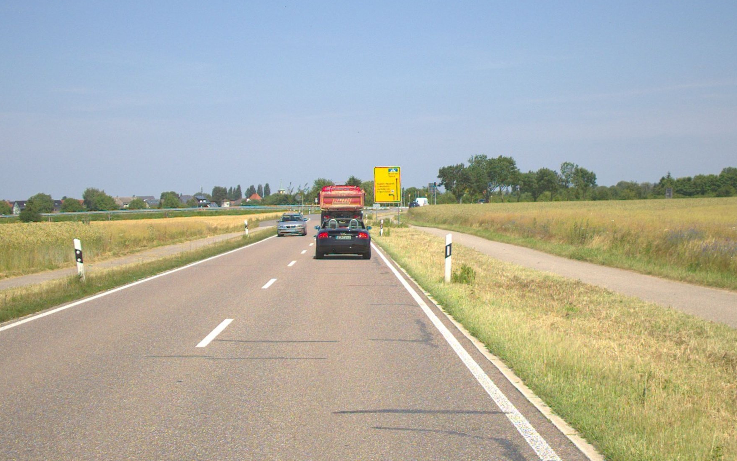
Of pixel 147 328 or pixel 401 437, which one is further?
pixel 147 328

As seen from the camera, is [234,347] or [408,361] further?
[234,347]

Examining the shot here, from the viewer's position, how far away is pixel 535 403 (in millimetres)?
11610

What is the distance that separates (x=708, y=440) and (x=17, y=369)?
23.5 feet

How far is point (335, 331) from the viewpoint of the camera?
18067 mm

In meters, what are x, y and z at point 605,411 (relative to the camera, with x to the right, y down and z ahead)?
(1.75, 1.32, 10.65)

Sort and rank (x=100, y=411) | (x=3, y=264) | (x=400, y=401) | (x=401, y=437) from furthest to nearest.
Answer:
1. (x=3, y=264)
2. (x=400, y=401)
3. (x=100, y=411)
4. (x=401, y=437)

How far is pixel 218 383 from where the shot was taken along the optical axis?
498 inches

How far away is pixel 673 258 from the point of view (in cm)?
3999

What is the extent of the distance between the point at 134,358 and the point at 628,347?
17.0ft

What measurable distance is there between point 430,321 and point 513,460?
1085 cm

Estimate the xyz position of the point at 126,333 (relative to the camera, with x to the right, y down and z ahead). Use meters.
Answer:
(-2.97, 1.25, 17.66)

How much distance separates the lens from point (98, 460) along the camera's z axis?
28.9 ft

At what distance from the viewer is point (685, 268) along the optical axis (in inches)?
1422

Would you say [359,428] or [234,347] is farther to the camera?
[234,347]

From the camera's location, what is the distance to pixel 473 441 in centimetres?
957

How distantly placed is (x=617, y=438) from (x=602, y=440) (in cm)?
12

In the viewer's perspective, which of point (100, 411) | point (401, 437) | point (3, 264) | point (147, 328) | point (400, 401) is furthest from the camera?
point (3, 264)

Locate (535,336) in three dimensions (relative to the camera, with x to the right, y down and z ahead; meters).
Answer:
(1.85, 1.17, 16.00)

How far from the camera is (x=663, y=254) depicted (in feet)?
137

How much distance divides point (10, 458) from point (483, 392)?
4577mm

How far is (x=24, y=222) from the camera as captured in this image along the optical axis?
51.9 metres

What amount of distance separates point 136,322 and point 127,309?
2.78 metres
